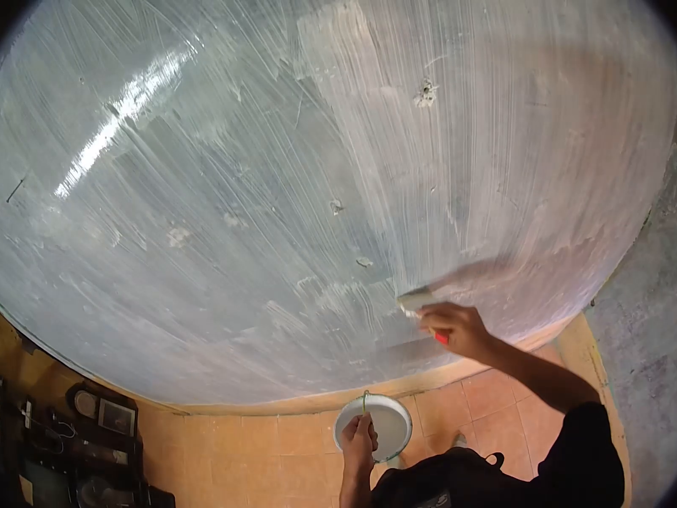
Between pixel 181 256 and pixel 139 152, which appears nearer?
pixel 139 152

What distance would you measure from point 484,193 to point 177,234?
472 mm

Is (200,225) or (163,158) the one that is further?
(200,225)

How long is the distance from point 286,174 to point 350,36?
0.580 ft

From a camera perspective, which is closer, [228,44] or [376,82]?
[228,44]

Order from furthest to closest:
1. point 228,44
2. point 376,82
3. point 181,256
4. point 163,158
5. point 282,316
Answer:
1. point 282,316
2. point 181,256
3. point 163,158
4. point 376,82
5. point 228,44

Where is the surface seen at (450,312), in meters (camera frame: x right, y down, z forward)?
(0.178, 0.092, 0.381)

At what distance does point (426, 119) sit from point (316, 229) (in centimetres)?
21.3

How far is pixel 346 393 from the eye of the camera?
112.0cm

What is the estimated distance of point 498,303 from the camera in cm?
63.7

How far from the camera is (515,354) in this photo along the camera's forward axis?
322 millimetres

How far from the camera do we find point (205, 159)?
266 millimetres

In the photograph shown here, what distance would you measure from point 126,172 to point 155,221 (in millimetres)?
92

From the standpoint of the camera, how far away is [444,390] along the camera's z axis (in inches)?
52.33

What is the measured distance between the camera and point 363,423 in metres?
0.41

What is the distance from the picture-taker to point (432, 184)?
33.5cm

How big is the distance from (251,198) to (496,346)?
0.43 meters

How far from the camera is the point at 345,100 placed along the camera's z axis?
0.24 metres

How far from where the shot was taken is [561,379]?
0.945 ft

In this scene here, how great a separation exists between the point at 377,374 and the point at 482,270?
65.3 centimetres

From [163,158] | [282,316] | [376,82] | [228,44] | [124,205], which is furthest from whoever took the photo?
[282,316]

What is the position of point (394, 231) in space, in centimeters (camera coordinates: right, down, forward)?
(8.5, -3.5, 39.4)

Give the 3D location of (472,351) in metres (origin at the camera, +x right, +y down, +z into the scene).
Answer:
(0.216, 0.155, 0.358)
